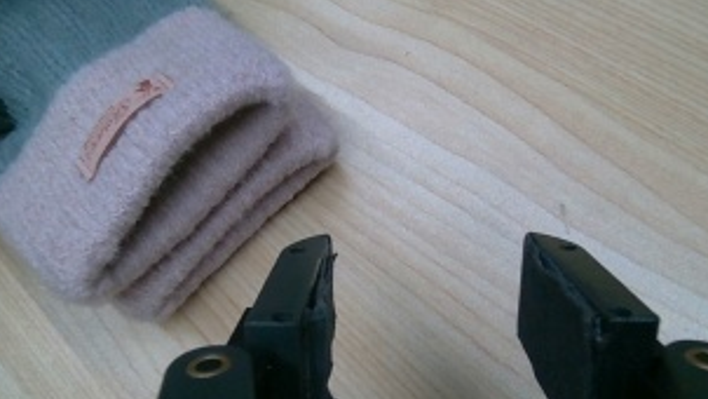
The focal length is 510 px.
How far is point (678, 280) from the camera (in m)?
0.144
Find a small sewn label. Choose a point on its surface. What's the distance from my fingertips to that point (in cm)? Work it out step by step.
Where the fingertips would meet: at (425, 278), depth ≈ 11.2 cm
Small sewn label: at (153, 85), depth ≈ 12.7 cm
Forward = object depth − fingertip depth = 12.7 − 11.2 = 1.5 cm
Right of the fingertips ≈ -6.7 cm
Down from the fingertips ≈ -4.7 cm
Straight-line distance = √(forward² + right² + down²) = √(1.5² + (-6.7)² + (-4.7)²) = 8.3 cm
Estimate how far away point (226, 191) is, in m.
0.137
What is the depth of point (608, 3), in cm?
18.2
